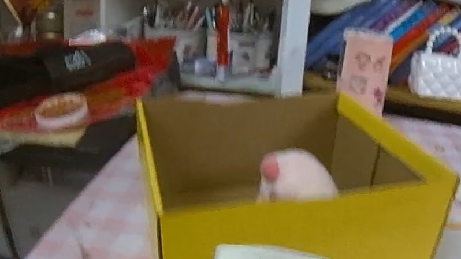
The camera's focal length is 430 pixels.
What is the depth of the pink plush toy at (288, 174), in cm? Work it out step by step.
Real size ≈ 6.8 cm
Edges: (261, 175), (329, 174)
Size in pixels = sqrt((329 - 261)^2 + (175 - 174)^2) = 68 px
Depth = focal length * real size / size in pixels = 430 * 6.8 / 68 = 43.0 cm
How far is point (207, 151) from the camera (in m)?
0.471
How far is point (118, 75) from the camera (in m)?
0.685
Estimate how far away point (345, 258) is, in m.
0.326
